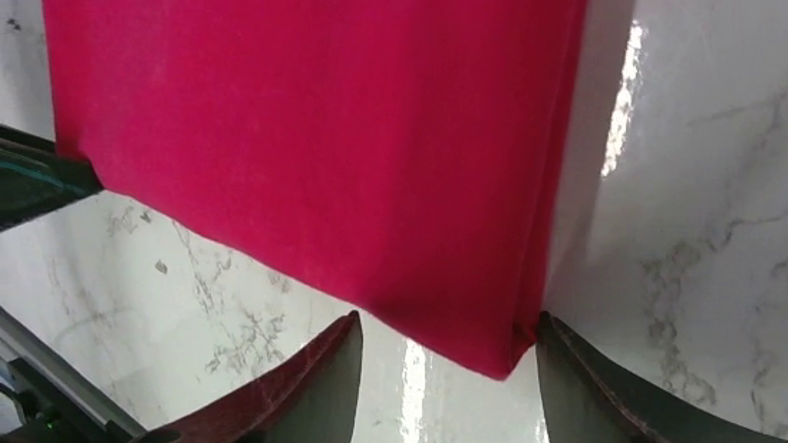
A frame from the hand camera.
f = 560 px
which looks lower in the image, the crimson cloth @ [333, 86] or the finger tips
the finger tips

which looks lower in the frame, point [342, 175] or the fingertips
the fingertips

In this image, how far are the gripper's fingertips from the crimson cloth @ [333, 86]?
approx. 73 mm

